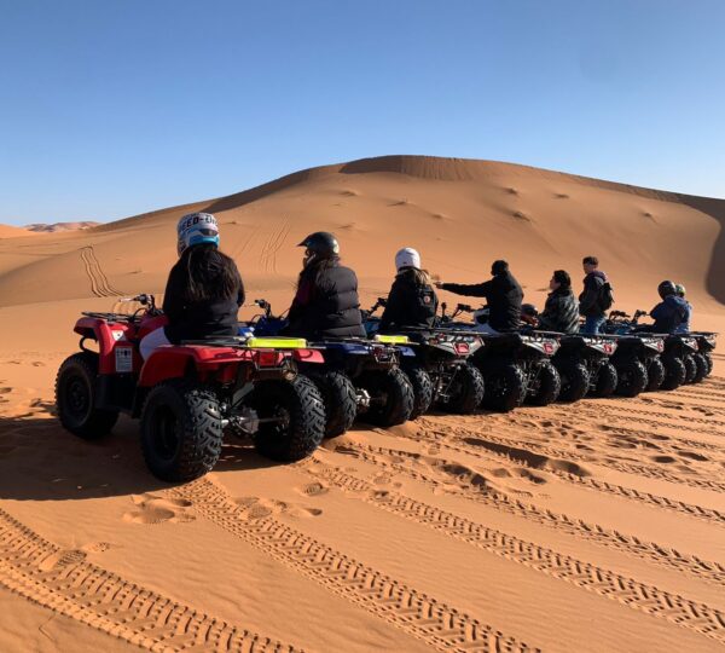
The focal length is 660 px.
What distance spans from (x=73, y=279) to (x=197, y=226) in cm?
2292

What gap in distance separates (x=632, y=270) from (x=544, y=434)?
37218mm

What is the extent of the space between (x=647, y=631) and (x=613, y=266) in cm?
4066

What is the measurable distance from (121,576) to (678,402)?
856 cm

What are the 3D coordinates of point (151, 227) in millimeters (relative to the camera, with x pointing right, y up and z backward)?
(-11963, 5587, -37625)

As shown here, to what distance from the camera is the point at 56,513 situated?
3.93 m

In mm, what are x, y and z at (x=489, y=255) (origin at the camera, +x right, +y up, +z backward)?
(7197, 3991, -37438)

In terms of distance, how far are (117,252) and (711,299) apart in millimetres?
31362

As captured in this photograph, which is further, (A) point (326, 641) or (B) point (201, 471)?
(B) point (201, 471)

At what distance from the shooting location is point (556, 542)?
3855mm

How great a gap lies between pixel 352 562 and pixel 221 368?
167cm

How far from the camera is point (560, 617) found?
301cm

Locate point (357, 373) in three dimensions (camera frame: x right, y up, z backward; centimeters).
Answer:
(-5, -40, -575)

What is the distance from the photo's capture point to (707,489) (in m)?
5.10

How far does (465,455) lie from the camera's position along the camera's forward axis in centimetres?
564

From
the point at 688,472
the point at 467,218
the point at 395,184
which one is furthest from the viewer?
the point at 395,184

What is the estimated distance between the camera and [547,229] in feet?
143

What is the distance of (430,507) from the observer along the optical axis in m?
4.30

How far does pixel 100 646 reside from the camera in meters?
2.60

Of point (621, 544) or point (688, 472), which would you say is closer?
point (621, 544)

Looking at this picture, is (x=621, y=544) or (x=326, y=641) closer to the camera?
(x=326, y=641)

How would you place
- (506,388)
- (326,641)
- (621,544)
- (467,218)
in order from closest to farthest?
(326,641) → (621,544) → (506,388) → (467,218)

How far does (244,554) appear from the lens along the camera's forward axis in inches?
136
